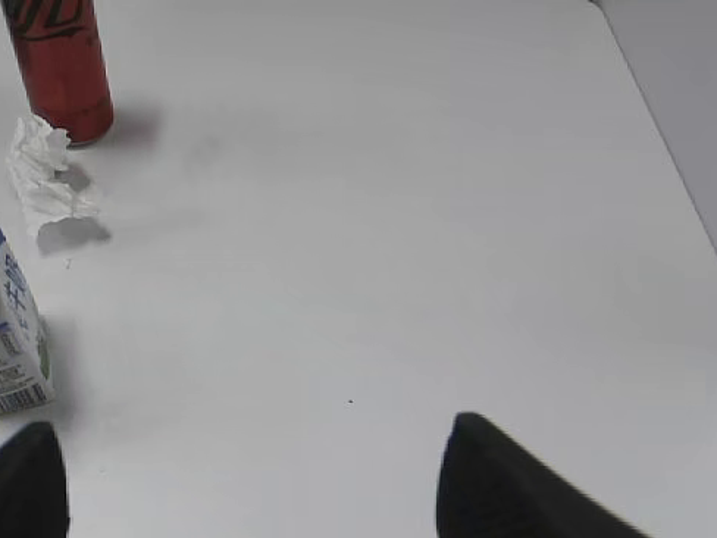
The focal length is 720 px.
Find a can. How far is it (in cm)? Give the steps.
Location: (53, 33)
Endpoints: (23, 75), (102, 60)
Span in pixels = sqrt((102 - 23)^2 + (75 - 60)^2) = 80 px
True span ≈ 5.2 cm
Depth = focal length * true span / span in pixels = 720 * 5.2 / 80 = 46.8 cm
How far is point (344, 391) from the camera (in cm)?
38.0
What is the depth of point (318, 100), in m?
0.537
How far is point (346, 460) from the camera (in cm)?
35.6
